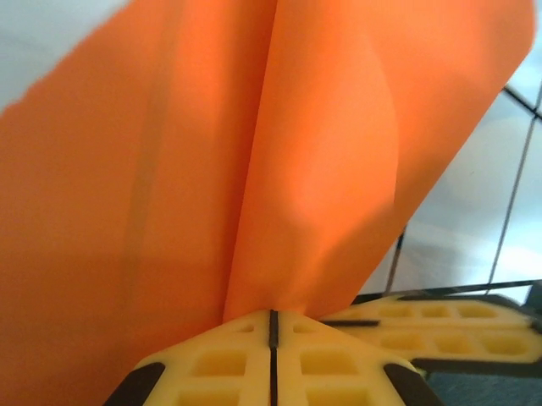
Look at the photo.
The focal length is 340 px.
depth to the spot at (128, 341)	3.0 inches
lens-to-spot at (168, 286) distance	3.1 inches
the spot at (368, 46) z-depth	3.6 inches
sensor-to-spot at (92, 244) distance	2.7 inches
